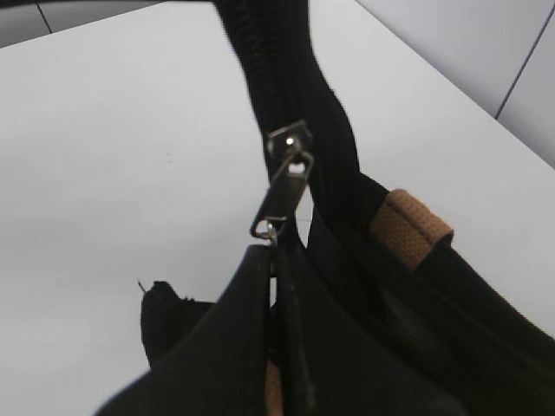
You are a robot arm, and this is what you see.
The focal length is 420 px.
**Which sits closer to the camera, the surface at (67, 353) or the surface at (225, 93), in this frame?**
the surface at (67, 353)

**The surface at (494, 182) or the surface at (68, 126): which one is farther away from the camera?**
the surface at (68, 126)

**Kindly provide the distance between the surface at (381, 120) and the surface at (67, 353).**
~331 mm

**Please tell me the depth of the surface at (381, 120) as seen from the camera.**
~419 mm

